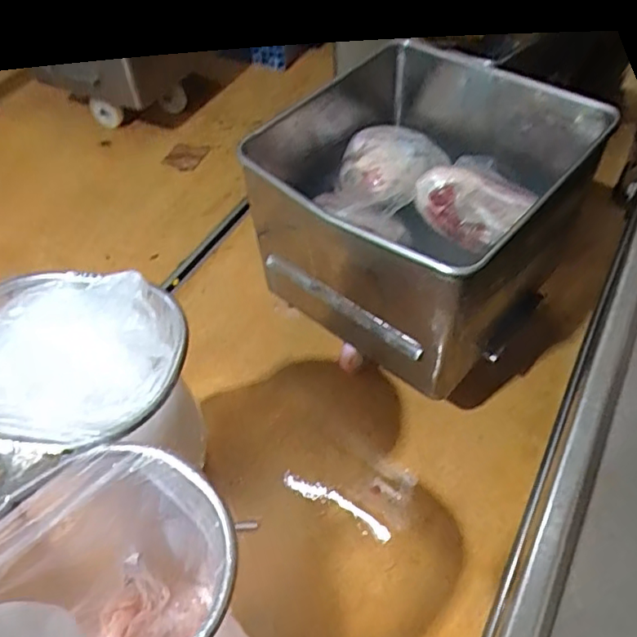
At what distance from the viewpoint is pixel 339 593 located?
1286mm

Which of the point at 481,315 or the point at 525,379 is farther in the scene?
the point at 525,379

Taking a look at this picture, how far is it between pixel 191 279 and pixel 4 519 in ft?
4.16

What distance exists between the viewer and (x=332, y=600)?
50.38 inches

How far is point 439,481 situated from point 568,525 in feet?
2.93

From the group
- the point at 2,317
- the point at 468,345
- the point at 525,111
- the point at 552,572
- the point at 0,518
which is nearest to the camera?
the point at 552,572

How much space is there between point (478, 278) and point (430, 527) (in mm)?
663

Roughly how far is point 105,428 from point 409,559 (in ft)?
2.90

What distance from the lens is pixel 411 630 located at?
1.23 metres

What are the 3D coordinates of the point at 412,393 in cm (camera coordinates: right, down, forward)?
(26.9, 21.3, 161.2)

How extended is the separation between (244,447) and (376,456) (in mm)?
364

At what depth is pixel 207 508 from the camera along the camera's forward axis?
0.71 meters

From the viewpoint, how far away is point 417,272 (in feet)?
3.59

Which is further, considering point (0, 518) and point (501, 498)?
point (501, 498)

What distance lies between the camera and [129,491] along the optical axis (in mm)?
741

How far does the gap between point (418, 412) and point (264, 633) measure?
68.1cm

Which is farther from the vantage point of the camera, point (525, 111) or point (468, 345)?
point (525, 111)

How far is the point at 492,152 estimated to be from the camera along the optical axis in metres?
1.48

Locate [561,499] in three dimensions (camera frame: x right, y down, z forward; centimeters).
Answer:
(24.8, 18.5, 57.6)

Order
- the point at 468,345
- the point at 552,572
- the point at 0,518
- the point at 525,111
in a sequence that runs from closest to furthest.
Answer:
the point at 552,572
the point at 0,518
the point at 468,345
the point at 525,111

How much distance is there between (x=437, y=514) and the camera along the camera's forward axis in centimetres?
137.9

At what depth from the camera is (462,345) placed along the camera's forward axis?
4.127 feet

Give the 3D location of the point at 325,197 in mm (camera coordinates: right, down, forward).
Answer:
(17, -297, 1387)
